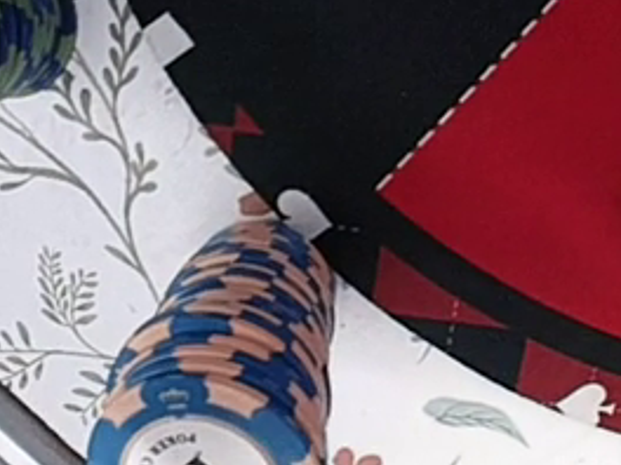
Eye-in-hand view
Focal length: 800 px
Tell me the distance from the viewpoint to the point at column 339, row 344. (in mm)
The camera is 219 millimeters from the point at column 339, row 344.
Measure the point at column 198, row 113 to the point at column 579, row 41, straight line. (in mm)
It's about 99 millimeters.
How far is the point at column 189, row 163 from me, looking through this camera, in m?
Estimated at 0.212 meters.
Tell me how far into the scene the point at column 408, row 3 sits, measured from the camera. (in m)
That's 0.192 meters.
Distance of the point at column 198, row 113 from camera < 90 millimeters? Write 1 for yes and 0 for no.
0
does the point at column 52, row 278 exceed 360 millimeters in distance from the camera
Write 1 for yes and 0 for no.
0
